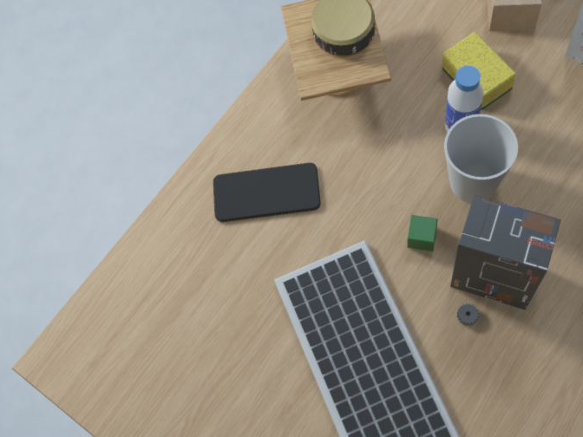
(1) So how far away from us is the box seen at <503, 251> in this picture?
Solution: About 32.9 in.
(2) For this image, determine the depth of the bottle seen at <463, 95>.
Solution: About 38.3 in.
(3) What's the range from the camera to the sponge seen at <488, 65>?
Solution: About 41.7 in.
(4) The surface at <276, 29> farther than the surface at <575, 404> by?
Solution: About 46.1 in.
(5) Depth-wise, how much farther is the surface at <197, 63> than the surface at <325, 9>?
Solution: About 41.1 in.
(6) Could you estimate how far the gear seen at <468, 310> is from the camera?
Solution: About 38.2 in.
